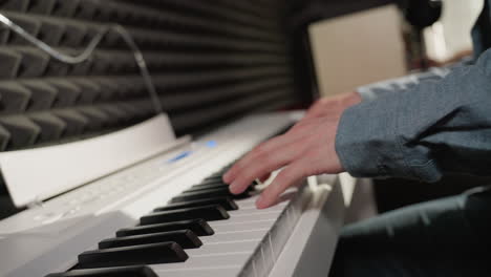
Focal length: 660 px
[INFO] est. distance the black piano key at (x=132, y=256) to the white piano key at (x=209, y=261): 7 centimetres.
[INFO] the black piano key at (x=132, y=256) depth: 52 centimetres.
